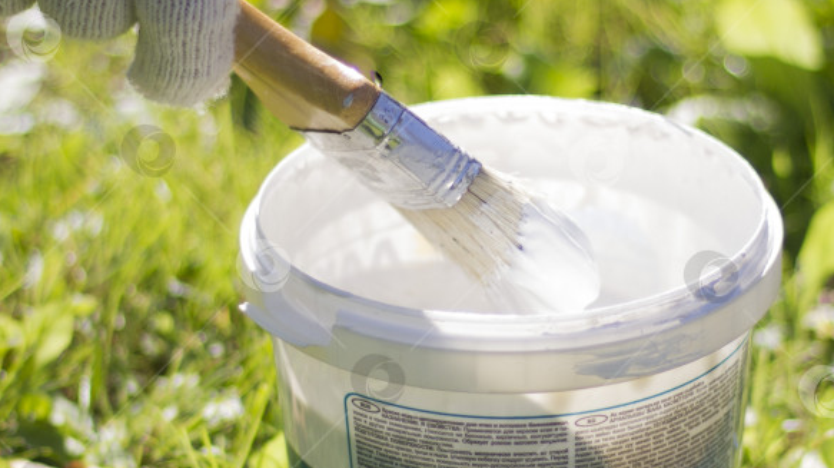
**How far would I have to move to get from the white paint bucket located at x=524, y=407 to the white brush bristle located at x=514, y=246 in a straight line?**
6.8 cm

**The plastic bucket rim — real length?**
13.3 cm

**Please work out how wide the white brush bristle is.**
3.2 cm

